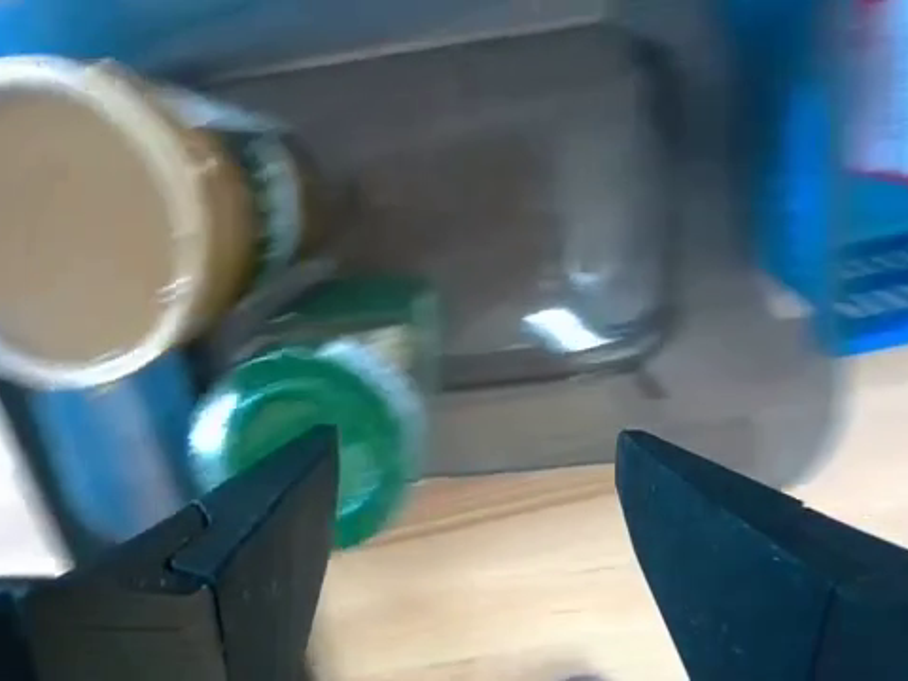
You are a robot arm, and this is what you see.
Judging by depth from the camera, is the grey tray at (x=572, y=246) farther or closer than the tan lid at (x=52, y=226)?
farther
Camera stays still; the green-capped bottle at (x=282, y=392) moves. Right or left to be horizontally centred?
right
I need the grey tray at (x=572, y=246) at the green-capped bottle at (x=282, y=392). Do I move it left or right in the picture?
left
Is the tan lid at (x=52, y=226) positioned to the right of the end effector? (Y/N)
N
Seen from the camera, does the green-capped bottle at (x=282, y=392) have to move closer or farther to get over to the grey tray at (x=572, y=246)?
farther
